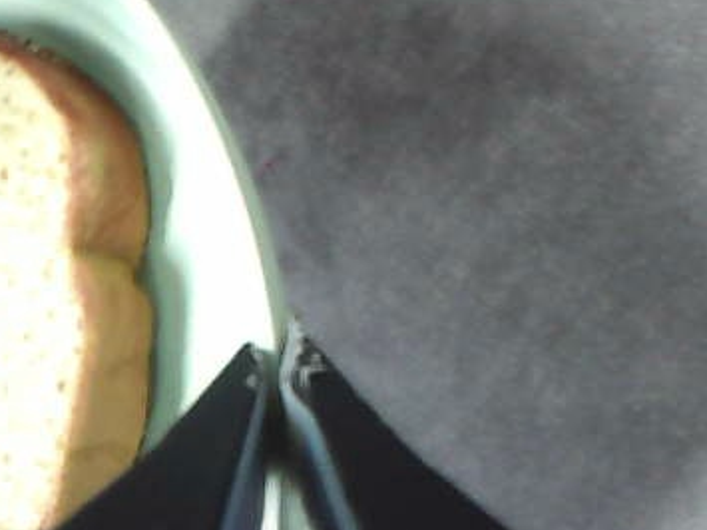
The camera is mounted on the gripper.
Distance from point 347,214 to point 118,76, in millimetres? 128 millimetres
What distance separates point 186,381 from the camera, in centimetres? 16.6 centimetres
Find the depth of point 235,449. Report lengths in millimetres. 97 millimetres
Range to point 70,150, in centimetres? 16.1 centimetres
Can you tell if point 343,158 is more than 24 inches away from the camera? No
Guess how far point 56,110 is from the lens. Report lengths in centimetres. 16.2 centimetres
